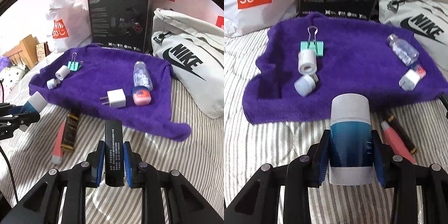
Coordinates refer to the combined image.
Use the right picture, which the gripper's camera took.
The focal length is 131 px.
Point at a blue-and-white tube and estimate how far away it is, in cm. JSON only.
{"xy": [350, 140], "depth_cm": 9.4}
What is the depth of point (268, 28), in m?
0.26
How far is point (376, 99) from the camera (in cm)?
16.3
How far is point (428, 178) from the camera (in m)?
0.06
